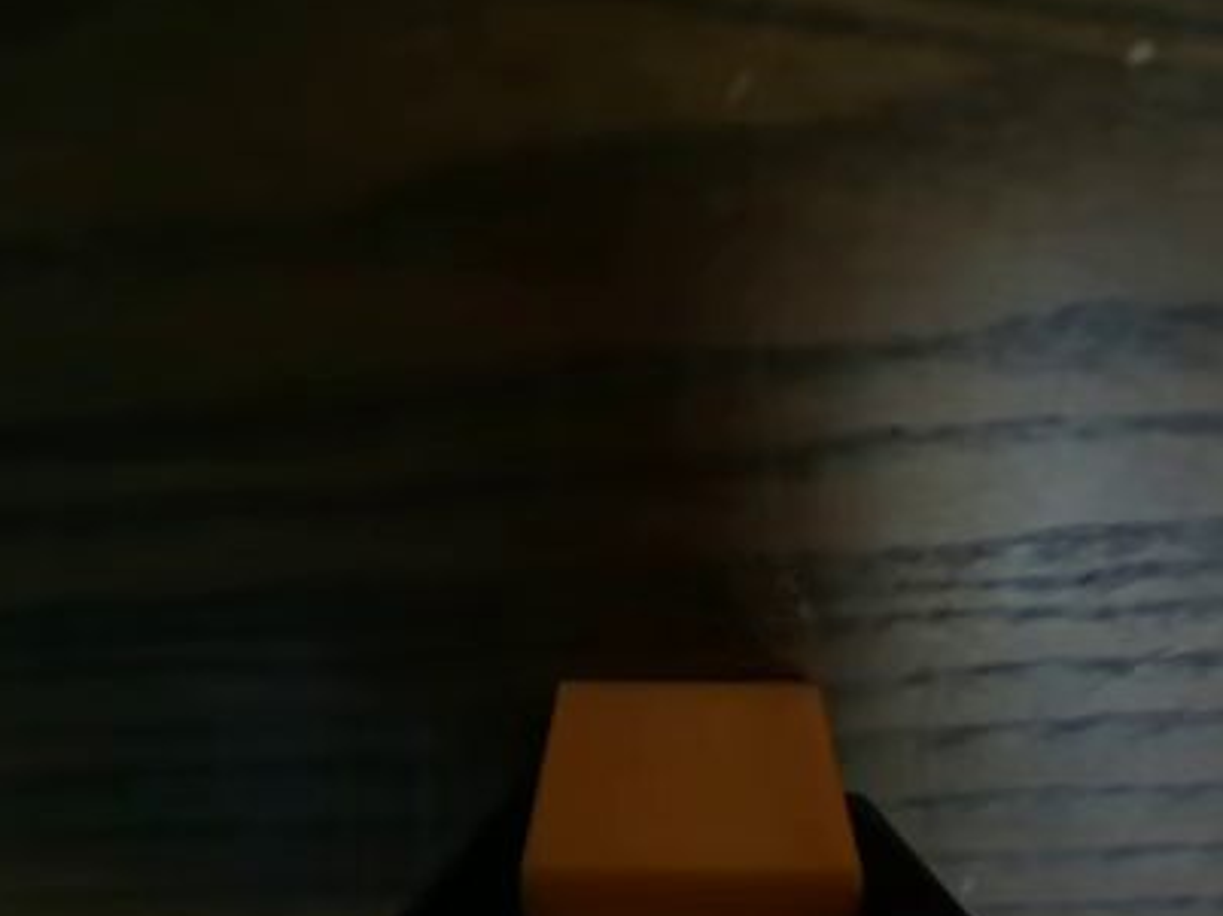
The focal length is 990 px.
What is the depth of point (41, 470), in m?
0.088
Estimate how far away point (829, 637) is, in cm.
9.6
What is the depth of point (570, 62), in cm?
7.9
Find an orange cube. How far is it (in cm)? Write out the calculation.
Location: (692, 853)
Endpoints: (524, 856), (856, 856)
Span in the image = 856 - 524 = 332 px
True span ≈ 2.6 cm
Distance = focal length × true span / span in the image = 990 × 2.6 / 332 = 7.8 cm
